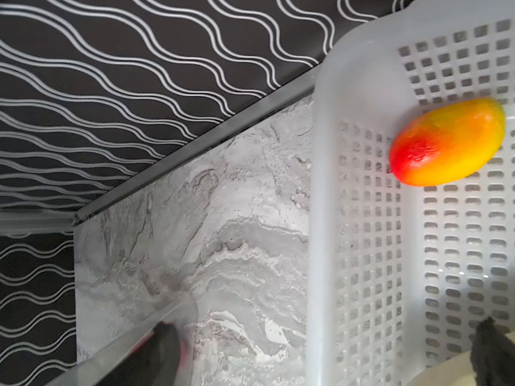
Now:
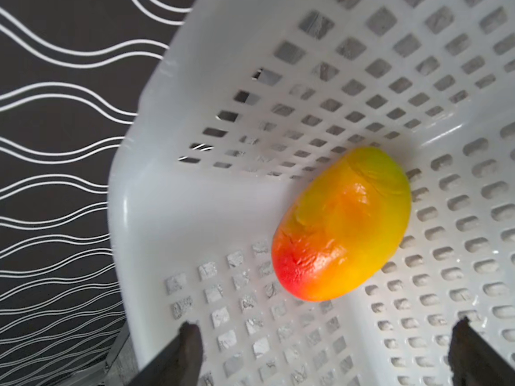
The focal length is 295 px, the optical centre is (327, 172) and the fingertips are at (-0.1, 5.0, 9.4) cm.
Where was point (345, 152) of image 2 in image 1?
[472, 98]
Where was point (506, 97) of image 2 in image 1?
out of view
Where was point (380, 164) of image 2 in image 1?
[499, 111]
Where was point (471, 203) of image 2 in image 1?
out of view
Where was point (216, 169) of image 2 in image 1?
[403, 67]
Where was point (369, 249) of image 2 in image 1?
[472, 158]
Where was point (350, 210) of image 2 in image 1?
[474, 128]
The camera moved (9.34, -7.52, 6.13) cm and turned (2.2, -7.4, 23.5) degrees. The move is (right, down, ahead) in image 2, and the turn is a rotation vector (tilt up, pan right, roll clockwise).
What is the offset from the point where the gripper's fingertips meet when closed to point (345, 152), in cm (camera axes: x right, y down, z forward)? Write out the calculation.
Same point in image 1: (472, 98)
Lens distortion: small
Without the rotation = (472, 98) rotated by (-2.2, 7.4, -23.5) degrees = (476, 43)
Parallax in x = 476 - 345 = 131 px
Pixels from centre = 476 - 327 = 149 px
Depth = (focal length · move right - pixels from centre · move ahead) / parallax = (295 · 9.34 - 149 · 6.13) / 131 = (2755.3 - 913.37) / 131 = 1841.93 / 131 = 14.1 cm
Right of the camera = (x - centre x) · depth / focal length = (345 - 327) · 14.1 / 295 = 0.9 cm
Down from the camera = (y - centre y) · depth / focal length = (152 - 172) · 14.1 / 295 = -1.0 cm
Offset = (right, down, depth) - fingertips = (0.9, -1.0, 14.1) - (-0.1, 5.0, 9.4) = (1.0, -6.0, 4.7) cm
Is that point where the fingertips would close? no
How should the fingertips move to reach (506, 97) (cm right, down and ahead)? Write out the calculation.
Same point in image 1: out of view, so can't triangulate
Estimated depth ≈ 11.7 cm
Right of the camera ≈ 7.1 cm
Down from the camera ≈ -2.8 cm
Offset = (right, down, depth) - fingertips = (7.1, -2.8, 11.7) - (-0.1, 5.0, 9.4) = (7.2, -7.8, 2.3) cm
Is that point where the fingertips would close? no
